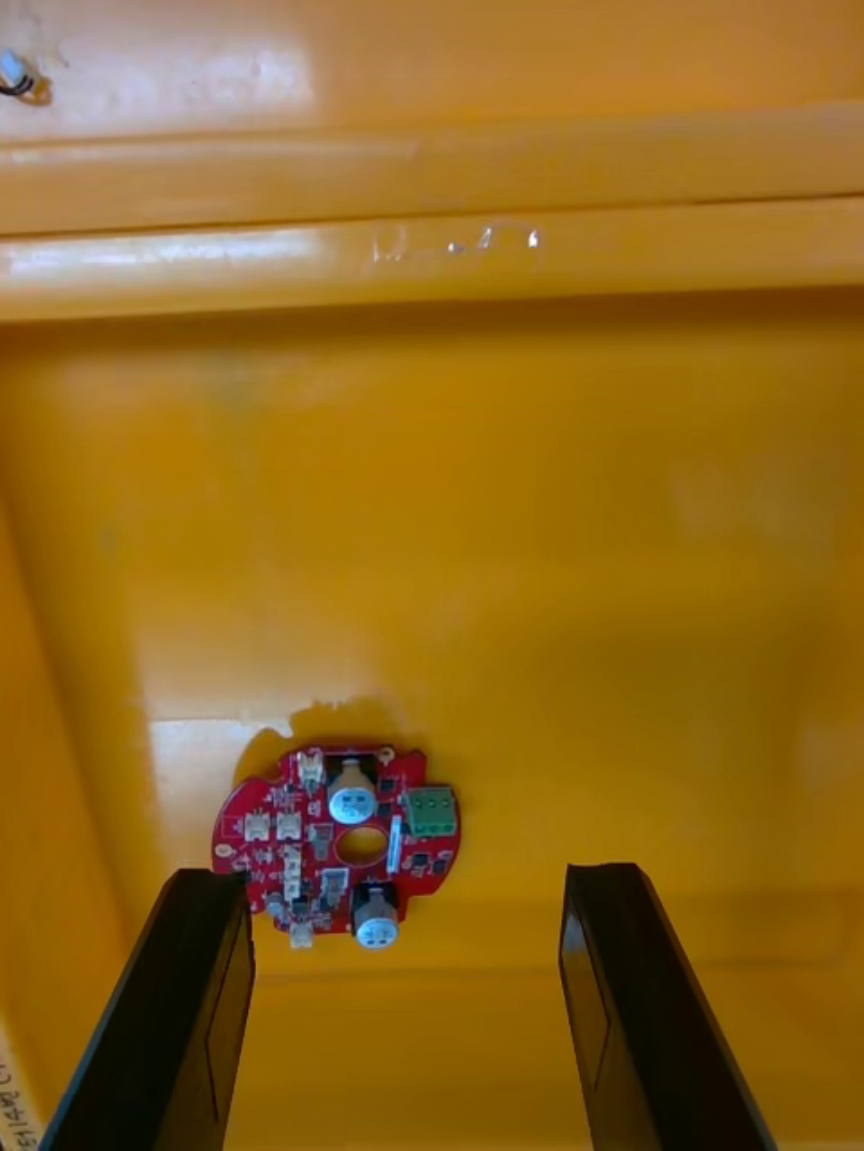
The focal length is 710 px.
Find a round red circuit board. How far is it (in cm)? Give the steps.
Pixel: (341, 842)
Edges: (213, 846), (458, 846)
Size in the image = 458 - 213 = 245 px
Real size ≈ 8.9 cm
Distance from the camera = focal length × real size / size in the image = 710 × 8.9 / 245 = 25.8 cm
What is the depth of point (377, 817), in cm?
25.5
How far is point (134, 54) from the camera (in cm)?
17.4
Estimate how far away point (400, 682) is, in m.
0.242
